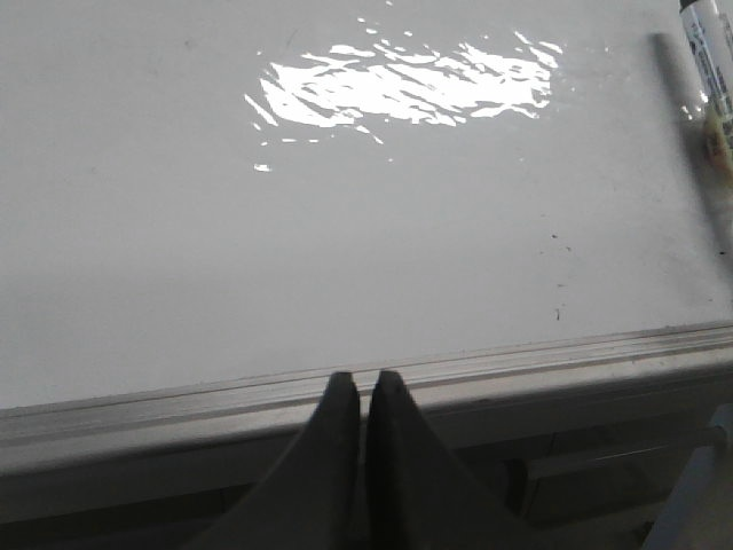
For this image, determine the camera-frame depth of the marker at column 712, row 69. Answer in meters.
0.24 m.

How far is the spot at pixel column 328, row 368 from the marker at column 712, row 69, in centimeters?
Best guess: 20 cm.

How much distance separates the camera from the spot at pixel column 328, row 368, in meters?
0.19 m.

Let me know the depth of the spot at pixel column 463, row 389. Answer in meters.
Estimated at 0.20 m.

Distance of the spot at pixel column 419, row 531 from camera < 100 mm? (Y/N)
Y

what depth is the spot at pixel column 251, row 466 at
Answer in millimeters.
About 181 mm.

